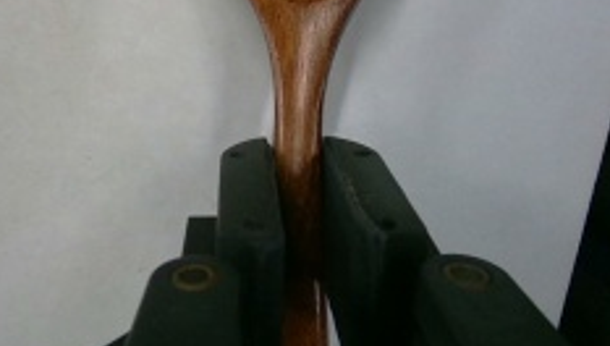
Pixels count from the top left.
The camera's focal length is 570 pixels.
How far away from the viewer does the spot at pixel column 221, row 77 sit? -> In this image, the depth of the spot at pixel column 221, row 77 is roughly 0.118 m.
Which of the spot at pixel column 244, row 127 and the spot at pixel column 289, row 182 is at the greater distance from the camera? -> Between the spot at pixel column 244, row 127 and the spot at pixel column 289, row 182, the more distant from the lens is the spot at pixel column 244, row 127.
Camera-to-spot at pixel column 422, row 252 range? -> The z-distance from the camera to the spot at pixel column 422, row 252 is 0.074 m.
